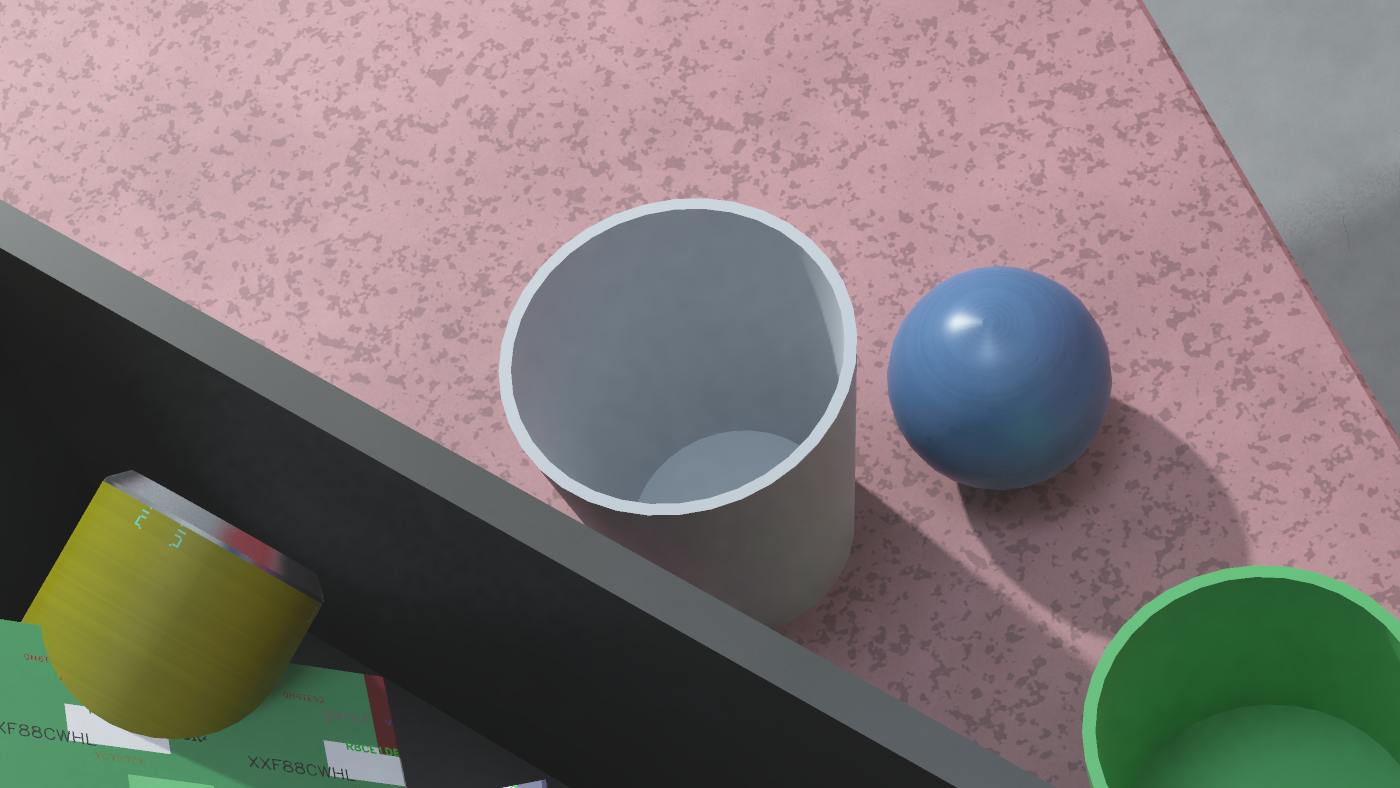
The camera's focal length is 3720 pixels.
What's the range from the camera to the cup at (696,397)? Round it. 0.96 meters
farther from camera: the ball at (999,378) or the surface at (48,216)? the surface at (48,216)
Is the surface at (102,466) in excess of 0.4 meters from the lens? yes
